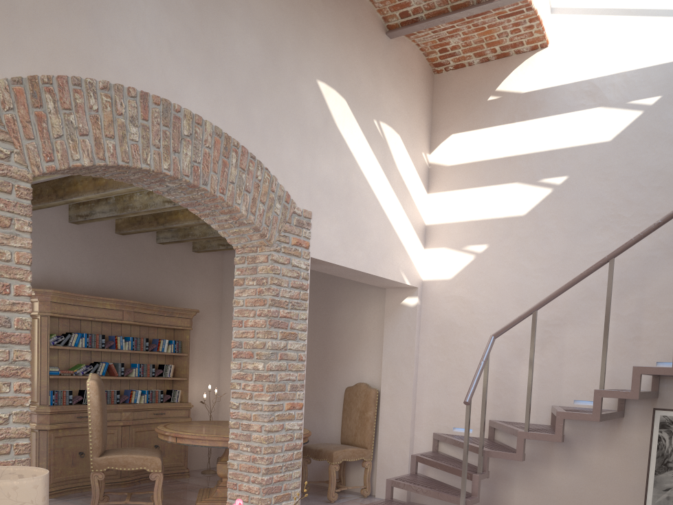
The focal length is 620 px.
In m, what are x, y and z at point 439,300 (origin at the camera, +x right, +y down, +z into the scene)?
(1.05, 0.48, 6.41)

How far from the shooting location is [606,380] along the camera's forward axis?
5.31m

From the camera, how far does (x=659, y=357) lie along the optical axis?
512 cm

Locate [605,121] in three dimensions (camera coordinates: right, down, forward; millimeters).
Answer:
(2332, -1096, 5814)

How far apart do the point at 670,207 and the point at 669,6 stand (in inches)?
63.9

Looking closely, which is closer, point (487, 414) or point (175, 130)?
point (175, 130)

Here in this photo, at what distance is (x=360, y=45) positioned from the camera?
582 centimetres

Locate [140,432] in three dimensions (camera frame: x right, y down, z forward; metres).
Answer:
(-2.16, 1.93, 6.63)

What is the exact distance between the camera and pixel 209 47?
4373 millimetres

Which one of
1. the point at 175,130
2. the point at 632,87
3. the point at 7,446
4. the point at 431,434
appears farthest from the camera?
the point at 431,434

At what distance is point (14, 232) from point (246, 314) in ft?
6.17

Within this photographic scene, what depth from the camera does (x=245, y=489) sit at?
447cm

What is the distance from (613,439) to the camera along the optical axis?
5162 mm

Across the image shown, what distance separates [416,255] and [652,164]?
7.22ft

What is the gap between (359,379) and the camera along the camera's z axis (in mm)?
6796

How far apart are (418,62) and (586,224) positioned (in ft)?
7.49

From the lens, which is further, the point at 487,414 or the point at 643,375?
the point at 487,414

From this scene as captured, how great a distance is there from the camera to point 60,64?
138 inches

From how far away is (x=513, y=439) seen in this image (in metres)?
5.67

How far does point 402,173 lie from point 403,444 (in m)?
2.67

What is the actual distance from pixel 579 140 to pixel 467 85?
51.7 inches

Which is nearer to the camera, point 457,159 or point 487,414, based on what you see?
point 487,414

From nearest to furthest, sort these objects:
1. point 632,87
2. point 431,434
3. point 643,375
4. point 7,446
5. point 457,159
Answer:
point 7,446 < point 643,375 < point 632,87 < point 431,434 < point 457,159
